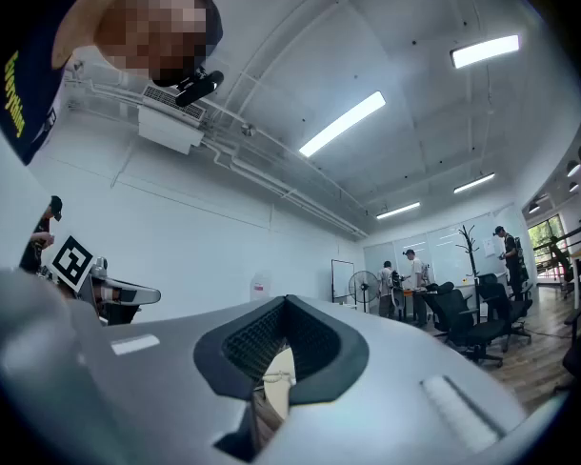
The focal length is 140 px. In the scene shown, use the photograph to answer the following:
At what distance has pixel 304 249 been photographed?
321.3 cm

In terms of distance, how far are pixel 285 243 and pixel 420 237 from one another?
13.535 ft

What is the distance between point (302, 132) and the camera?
2299 millimetres

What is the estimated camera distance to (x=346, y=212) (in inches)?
181.01

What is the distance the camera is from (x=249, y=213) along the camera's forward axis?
2.502m

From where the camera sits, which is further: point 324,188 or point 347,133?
point 324,188

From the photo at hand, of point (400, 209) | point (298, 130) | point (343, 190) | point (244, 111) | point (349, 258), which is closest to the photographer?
point (244, 111)

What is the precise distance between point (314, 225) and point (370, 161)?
201.6 cm

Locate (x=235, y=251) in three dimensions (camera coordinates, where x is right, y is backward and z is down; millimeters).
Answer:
(-864, -2187, 298)

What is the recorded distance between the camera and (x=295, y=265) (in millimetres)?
2930

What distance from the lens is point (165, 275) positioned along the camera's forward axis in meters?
1.455

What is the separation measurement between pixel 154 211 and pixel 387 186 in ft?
17.318

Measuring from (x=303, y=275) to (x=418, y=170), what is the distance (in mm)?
4050

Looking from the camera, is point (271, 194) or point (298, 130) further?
point (271, 194)

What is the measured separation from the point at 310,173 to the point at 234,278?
2824 mm

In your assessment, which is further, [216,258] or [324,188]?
[324,188]

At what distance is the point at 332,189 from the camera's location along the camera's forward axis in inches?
151.72

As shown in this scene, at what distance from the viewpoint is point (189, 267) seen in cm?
168.7

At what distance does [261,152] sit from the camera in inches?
89.78

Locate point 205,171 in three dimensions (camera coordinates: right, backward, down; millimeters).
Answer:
(-1439, -2100, -1012)

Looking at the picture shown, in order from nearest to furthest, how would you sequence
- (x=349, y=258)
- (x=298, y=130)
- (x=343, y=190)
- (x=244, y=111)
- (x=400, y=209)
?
(x=244, y=111), (x=298, y=130), (x=343, y=190), (x=400, y=209), (x=349, y=258)

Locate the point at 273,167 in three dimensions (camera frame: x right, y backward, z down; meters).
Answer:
(-0.359, -2.920, -1.408)

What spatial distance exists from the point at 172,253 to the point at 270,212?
1820 millimetres
